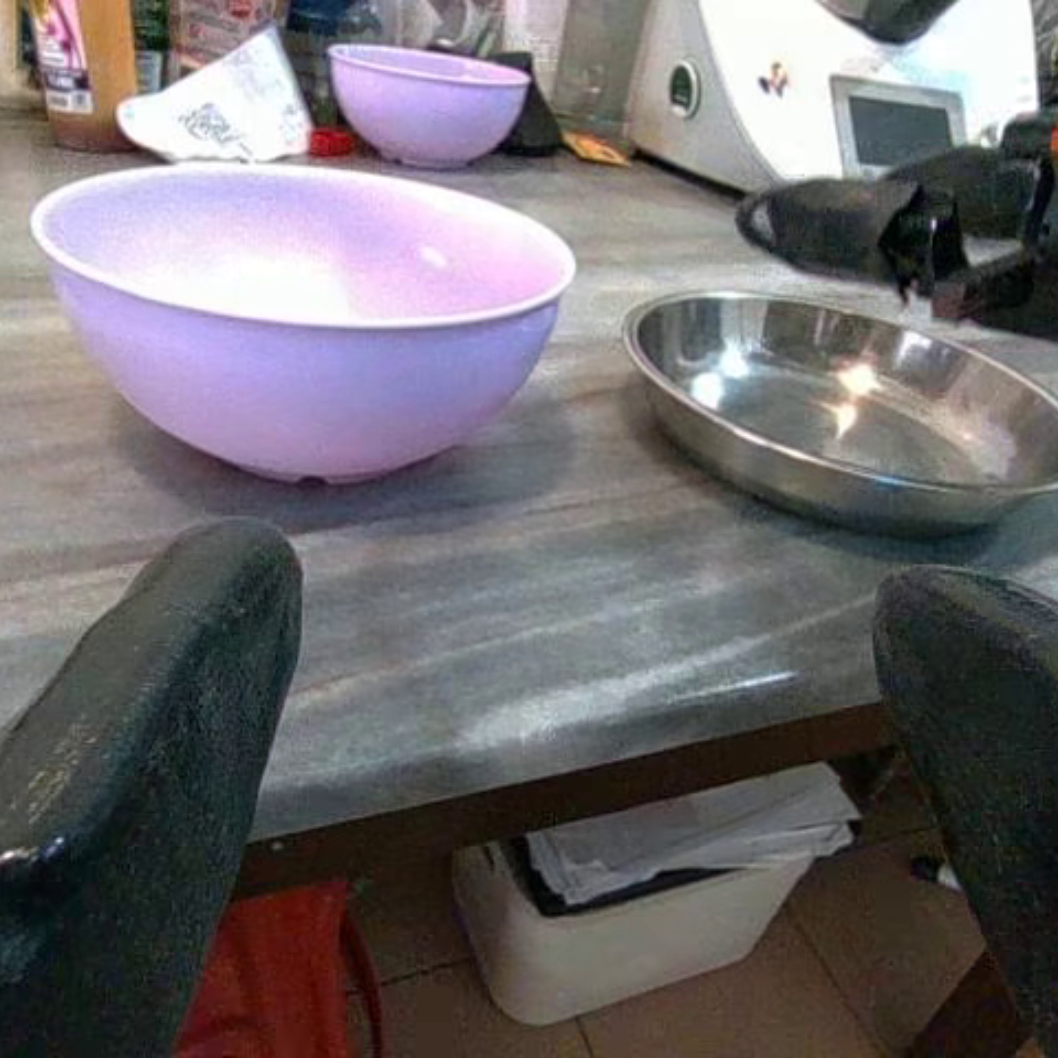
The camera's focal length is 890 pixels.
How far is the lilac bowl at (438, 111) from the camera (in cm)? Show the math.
True size ≈ 12.5 cm
Edge pixels: (335, 95), (514, 123)
Size in the image = √((514 - 335)² + (123 - 95)²) = 181 px
Depth = focal length × true size / size in the image = 890 × 12.5 / 181 = 61.5 cm
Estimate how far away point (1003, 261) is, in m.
0.250
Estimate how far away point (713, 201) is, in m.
0.674
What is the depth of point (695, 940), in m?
0.876
